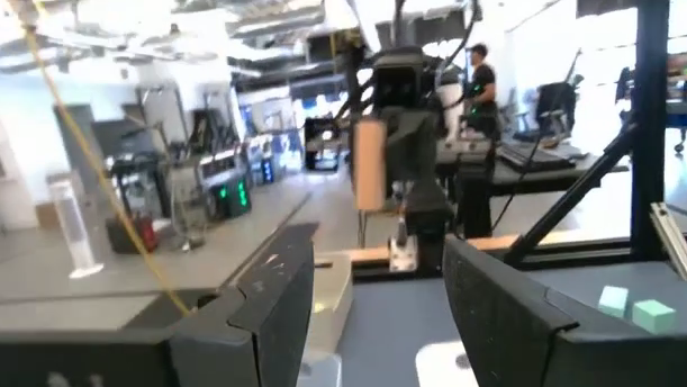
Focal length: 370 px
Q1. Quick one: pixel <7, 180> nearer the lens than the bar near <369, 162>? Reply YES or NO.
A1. NO

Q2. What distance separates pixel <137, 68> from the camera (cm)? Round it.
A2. Around 456 cm.

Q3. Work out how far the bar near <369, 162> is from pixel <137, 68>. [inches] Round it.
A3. Estimated: 207 in.

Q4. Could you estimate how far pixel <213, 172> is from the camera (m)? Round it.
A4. It's about 4.81 m away.

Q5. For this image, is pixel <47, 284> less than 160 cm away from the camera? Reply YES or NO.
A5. NO

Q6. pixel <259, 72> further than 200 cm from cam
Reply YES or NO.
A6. YES

